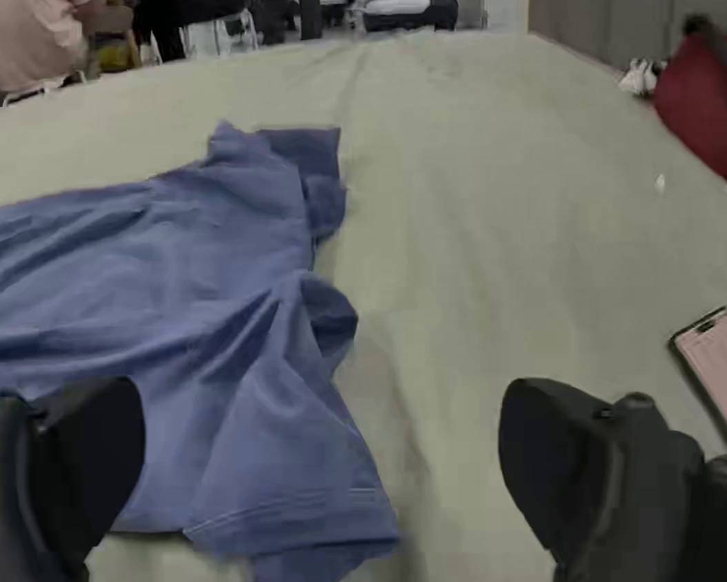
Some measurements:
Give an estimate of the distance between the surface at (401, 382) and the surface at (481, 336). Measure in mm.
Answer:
Approximately 59 millimetres.
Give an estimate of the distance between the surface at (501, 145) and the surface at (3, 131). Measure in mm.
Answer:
Approximately 948 millimetres.
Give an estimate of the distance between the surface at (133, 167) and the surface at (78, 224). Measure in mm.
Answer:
Approximately 132 millimetres.
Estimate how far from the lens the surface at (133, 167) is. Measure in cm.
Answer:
Approximately 39.2 centimetres.
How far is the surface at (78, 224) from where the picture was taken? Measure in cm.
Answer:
Approximately 29.4 centimetres.
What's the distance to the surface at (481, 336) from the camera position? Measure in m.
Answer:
Approximately 0.239 metres.
